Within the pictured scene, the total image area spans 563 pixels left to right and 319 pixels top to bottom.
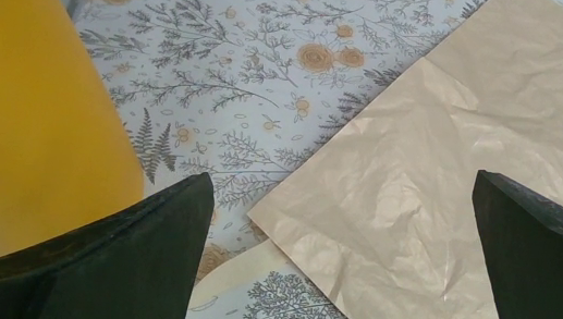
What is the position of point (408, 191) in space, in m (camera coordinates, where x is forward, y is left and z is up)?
(0.421, -0.117, -0.029)

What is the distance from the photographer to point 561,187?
1.463 ft

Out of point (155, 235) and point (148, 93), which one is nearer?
point (155, 235)

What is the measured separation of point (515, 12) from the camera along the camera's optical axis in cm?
57.6

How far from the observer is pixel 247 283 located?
0.38 m

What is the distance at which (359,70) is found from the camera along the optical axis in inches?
19.70

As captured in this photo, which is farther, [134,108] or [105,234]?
[134,108]

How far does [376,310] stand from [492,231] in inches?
10.64

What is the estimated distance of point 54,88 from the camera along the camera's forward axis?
23.9cm

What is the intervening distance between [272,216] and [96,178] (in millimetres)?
141

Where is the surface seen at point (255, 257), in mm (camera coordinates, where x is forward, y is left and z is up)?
(390, 19, -78)

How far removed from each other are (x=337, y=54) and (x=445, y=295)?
10.67 inches

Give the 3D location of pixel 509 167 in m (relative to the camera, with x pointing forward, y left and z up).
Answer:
(0.453, -0.233, -0.008)

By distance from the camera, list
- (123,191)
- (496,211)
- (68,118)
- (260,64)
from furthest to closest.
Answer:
(260,64) > (123,191) > (68,118) > (496,211)

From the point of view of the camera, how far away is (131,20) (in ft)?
1.65

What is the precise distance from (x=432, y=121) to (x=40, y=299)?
425mm

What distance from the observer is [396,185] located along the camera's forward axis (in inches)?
16.57

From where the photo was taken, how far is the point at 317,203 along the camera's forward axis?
0.41 metres

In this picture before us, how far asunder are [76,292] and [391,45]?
1.620 feet

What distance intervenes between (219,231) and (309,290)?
0.289 ft

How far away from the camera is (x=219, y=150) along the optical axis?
17.21 inches

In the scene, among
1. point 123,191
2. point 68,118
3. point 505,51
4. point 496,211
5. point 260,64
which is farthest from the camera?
point 505,51
